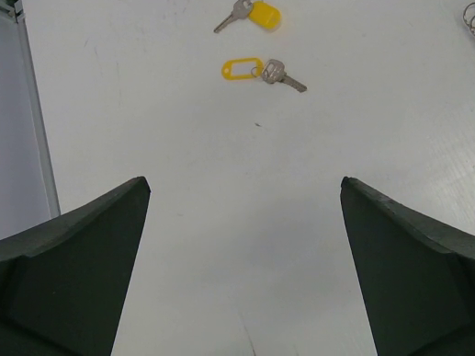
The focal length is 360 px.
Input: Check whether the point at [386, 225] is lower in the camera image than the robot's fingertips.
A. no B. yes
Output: B.
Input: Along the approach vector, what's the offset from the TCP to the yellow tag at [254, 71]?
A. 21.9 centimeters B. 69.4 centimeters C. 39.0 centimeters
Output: A.
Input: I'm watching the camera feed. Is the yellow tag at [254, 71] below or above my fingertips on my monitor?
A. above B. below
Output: A.
